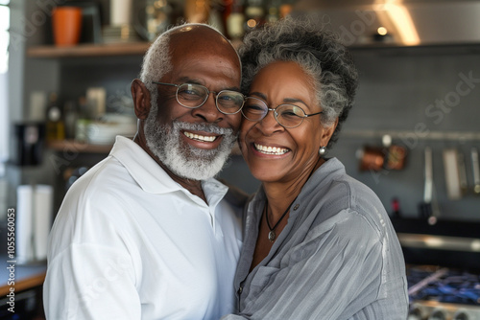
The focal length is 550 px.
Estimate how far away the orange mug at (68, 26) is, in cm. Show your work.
Opposite edges: (66, 6), (66, 46)
Physical span ≈ 23.3 cm
Apparent span = 46 - 6 = 40 px
Distance from the camera = focal length * physical span / apparent span = 550 * 23.3 / 40 = 320.4 cm
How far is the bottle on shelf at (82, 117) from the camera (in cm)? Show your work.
Opposite edges: (85, 96), (78, 141)
Physical span ≈ 26.7 cm
Apparent span = sqrt((85 - 78)^2 + (141 - 96)^2) = 46 px
Distance from the camera = focal length * physical span / apparent span = 550 * 26.7 / 46 = 319.2 cm
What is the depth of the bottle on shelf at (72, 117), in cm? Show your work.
Opposite edges: (70, 100), (72, 139)
Physical span ≈ 23.7 cm
Apparent span = sqrt((72 - 70)^2 + (139 - 100)^2) = 39 px
Distance from the camera = focal length * physical span / apparent span = 550 * 23.7 / 39 = 334.2 cm
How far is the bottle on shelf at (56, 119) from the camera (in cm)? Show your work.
Opposite edges: (55, 92), (55, 140)
Physical span ≈ 29.3 cm
Apparent span = 140 - 92 = 48 px
Distance from the camera = focal length * physical span / apparent span = 550 * 29.3 / 48 = 335.7 cm
